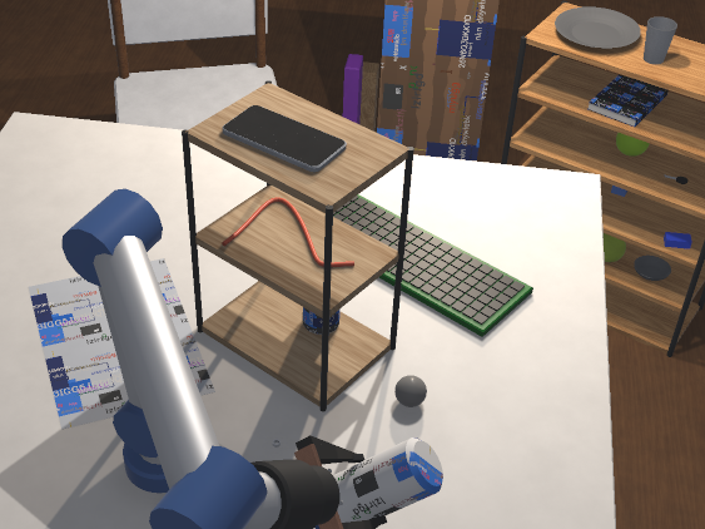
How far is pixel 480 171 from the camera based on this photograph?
6.173 ft

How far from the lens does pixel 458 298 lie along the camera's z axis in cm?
161.0

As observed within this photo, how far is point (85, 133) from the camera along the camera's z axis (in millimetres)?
1928

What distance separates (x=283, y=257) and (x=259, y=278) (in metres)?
0.05

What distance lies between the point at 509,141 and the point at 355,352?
1405 millimetres

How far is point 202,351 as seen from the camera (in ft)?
5.00

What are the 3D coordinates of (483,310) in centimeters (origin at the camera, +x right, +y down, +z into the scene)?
(19.1, 6.7, 158.9)

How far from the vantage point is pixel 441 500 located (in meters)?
1.35

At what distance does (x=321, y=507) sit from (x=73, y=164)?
3.343 ft

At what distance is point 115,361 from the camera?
1503 millimetres

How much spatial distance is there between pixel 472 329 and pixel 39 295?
64.4 centimetres

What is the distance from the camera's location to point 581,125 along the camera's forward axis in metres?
2.87

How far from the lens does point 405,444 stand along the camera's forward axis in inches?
45.12

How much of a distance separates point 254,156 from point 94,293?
0.44m

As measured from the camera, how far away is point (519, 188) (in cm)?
184.7

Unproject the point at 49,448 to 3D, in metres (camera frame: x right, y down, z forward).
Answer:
(-0.392, 0.238, 1.381)

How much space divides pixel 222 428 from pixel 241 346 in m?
0.14

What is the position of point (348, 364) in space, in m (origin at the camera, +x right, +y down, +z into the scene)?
(-0.005, 0.138, 1.501)
